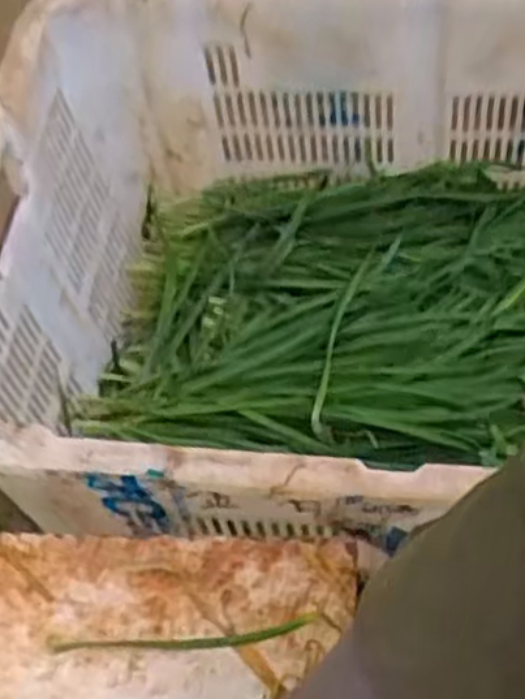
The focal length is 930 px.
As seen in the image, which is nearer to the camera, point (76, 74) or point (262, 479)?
point (262, 479)

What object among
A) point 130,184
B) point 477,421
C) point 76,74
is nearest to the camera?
point 477,421

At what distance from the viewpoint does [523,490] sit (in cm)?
33.7

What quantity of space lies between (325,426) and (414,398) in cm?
7.9

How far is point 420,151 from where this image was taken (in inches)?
35.23

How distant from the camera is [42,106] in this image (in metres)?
0.802

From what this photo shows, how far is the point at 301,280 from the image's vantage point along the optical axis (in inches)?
34.95

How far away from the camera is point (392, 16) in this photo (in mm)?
791

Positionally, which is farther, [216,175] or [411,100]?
[216,175]

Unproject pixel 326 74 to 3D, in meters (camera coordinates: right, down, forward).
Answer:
(0.059, -0.236, 0.845)

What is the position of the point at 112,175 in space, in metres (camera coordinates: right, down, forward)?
(-0.137, -0.160, 0.923)

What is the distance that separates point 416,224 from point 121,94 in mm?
290

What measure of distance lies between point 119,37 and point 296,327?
0.283 meters

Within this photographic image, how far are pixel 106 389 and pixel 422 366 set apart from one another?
0.302 m

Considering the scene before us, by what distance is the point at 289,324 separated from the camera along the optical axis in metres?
0.861

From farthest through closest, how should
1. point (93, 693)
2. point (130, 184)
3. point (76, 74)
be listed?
point (130, 184)
point (76, 74)
point (93, 693)

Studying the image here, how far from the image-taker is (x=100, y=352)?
0.901 meters

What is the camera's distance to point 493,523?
13.31 inches

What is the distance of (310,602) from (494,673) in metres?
0.212

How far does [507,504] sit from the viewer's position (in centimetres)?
33.9

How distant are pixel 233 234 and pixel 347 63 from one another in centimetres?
19.8

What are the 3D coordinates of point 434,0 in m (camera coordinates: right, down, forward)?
(0.141, -0.276, 0.773)
